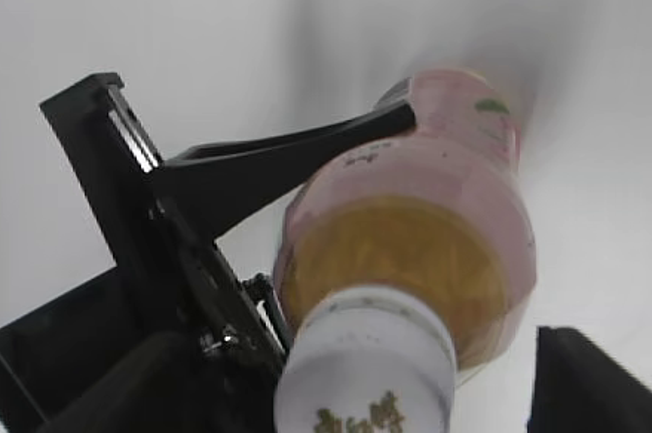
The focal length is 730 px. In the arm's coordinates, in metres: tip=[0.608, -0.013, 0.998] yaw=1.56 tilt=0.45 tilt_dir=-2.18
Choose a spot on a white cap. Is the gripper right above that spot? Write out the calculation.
White cap: at (369, 381)
Spot straight below the gripper: (363, 380)
Error right in the image ≈ 0.002 m
Error up in the image ≈ 0.001 m
Image right, in the arm's axes = (cos(yaw), sin(yaw)) = (cos(1.56), sin(1.56)) = (0.011, 1.000)
Image up, in the arm's axes = (-sin(yaw), cos(yaw)) = (-1.000, 0.011)
Move = error right × image right + error up × image up = 0.002 × (0.011, 1.000) + 0.001 × (-1.000, 0.011) = (-0.001, 0.002) m
Goal = tip + move = (0.608, -0.013) + (-0.001, 0.002) = (0.607, -0.011) m
Length of the move = √((-0.001)² + 0.002²) = 0.002 m
Lined up (within 0.02 m)? 0.002 < 0.02, so yes
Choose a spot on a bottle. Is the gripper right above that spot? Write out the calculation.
Bottle: at (404, 266)
Spot straight below the gripper: (363, 380)
Error right in the image ≈ -0.001 m
Error up in the image ≈ 0.014 m
Image right, in the arm's axes = (cos(yaw), sin(yaw)) = (cos(1.56), sin(1.56)) = (0.011, 1.000)
Image up, in the arm's axes = (-sin(yaw), cos(yaw)) = (-1.000, 0.011)
Move = error right × image right + error up × image up = -0.001 × (0.011, 1.000) + 0.014 × (-1.000, 0.011) = (-0.014, -0.001) m
Goal = tip + move = (0.608, -0.013) + (-0.014, -0.001) = (0.594, -0.014) m
Length of the move = √((-0.014)² + (-0.001)²) = 0.014 m
Lined up (within 0.02 m)? 0.014 < 0.02, so yes
